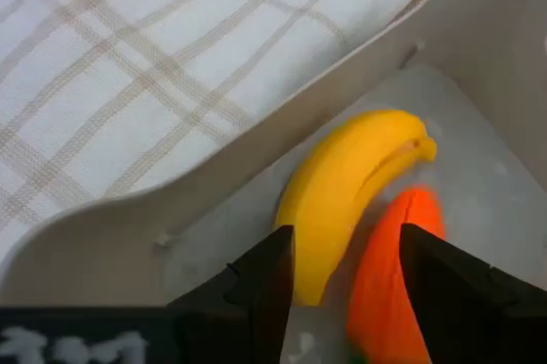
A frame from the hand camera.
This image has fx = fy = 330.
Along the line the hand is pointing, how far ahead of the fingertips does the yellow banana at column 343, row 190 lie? That'd be 2.0 centimeters.
